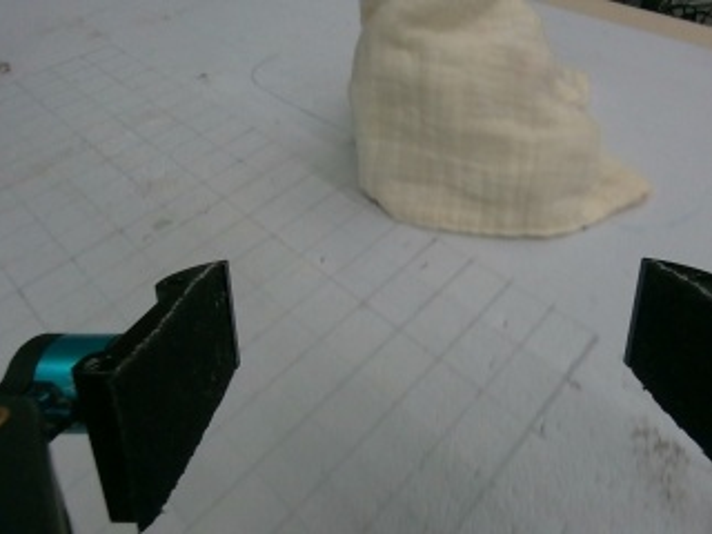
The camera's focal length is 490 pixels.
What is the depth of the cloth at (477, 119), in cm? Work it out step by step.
True size ≈ 10.9 cm
Edge pixels: (352, 119), (592, 119)
Size in the image = 592 − 352 = 240 px
Depth = focal length × true size ÷ size in the image = 490 × 10.9 ÷ 240 = 22.3 cm
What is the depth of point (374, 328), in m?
0.187
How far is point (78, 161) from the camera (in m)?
0.267
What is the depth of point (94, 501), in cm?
14.8
